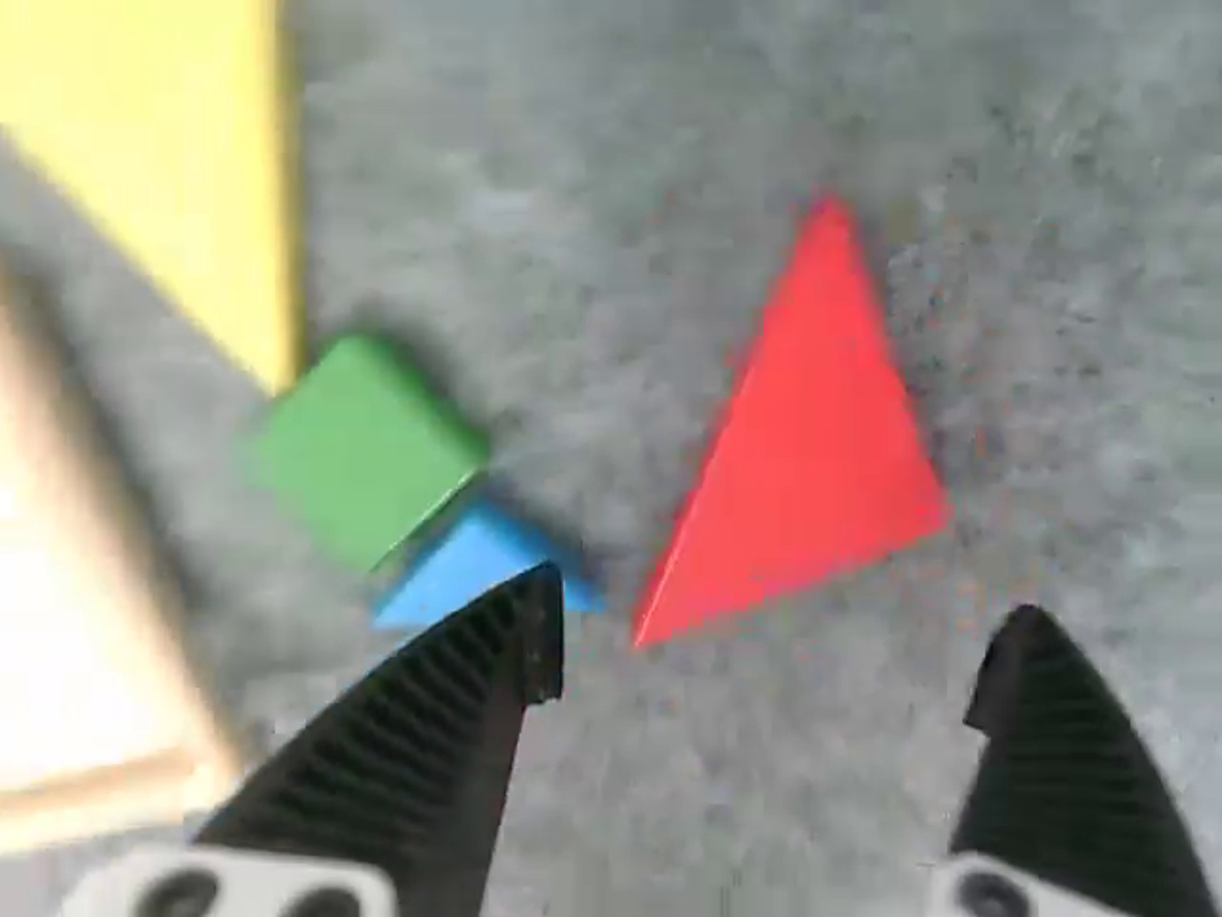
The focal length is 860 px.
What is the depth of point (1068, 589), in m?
0.185
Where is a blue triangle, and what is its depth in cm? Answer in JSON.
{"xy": [478, 572], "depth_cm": 17.4}
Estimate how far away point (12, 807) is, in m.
0.206
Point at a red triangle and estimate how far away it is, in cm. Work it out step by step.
Location: (814, 449)
Edges: (721, 416), (946, 511)
Apparent size = √((946 − 721)² + (511 − 416)²) = 244 px
True size ≈ 5.0 cm
Depth = focal length × true size ÷ apparent size = 860 × 5.0 ÷ 244 = 17.6 cm
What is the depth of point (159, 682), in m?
0.188
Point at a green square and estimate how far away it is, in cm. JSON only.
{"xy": [363, 449], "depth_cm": 16.7}
